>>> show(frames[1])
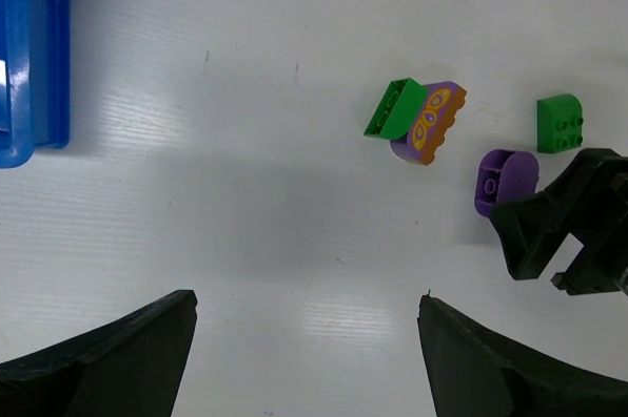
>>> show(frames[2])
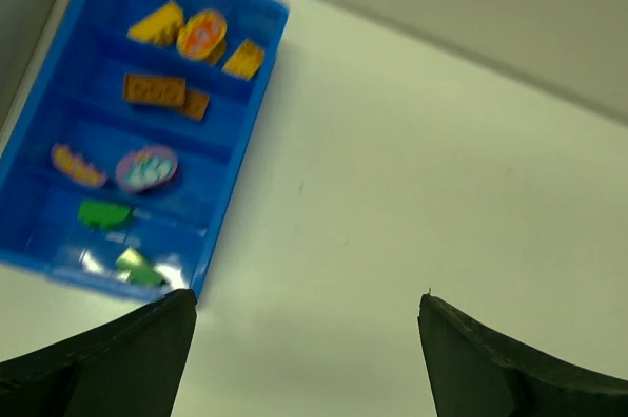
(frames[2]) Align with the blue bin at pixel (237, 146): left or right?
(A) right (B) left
(B) left
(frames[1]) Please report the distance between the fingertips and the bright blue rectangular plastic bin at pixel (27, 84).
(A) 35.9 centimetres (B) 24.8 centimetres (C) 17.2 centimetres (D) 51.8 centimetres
(C) 17.2 centimetres
